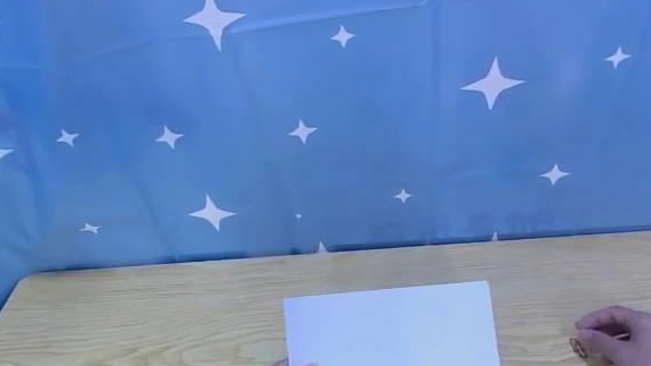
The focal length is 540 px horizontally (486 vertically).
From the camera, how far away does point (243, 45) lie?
560 mm

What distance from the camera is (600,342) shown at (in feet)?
1.684

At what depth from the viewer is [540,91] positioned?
610 millimetres

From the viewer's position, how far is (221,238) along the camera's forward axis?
2.400 ft

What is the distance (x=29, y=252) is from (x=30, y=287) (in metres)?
0.058

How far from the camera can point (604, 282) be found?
2.096 ft

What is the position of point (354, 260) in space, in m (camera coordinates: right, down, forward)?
(0.039, 0.120, 0.730)

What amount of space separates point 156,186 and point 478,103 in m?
0.403

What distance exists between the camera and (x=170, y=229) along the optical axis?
0.711 meters

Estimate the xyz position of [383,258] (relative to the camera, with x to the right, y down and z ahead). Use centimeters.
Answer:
(7.9, 11.5, 73.0)

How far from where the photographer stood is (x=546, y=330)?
0.591m

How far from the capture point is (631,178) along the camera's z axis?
673 mm

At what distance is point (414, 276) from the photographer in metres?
0.679

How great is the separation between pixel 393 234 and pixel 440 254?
0.232 ft

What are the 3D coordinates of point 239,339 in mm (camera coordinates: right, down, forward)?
(-103, 209, 624)

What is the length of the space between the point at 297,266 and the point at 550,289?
1.054ft

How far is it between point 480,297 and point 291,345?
19.7cm

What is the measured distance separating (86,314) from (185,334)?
0.490ft
